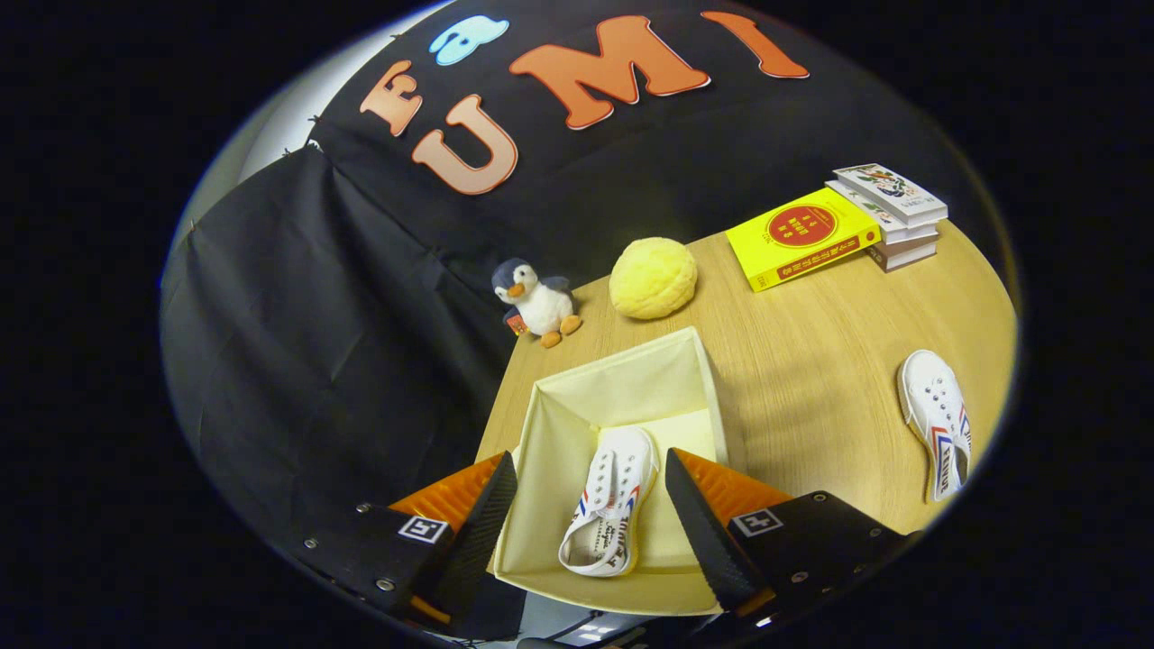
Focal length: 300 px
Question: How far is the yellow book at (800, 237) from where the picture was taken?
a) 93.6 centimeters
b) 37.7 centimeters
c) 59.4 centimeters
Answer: b

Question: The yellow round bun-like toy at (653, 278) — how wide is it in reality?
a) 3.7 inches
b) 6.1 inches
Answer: b

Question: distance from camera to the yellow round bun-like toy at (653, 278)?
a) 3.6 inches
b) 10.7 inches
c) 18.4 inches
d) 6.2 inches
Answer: c

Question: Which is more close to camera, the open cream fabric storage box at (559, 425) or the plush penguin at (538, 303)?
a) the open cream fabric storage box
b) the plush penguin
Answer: a

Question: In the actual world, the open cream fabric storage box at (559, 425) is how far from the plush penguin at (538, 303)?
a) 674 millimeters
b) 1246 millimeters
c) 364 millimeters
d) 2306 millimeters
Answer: c

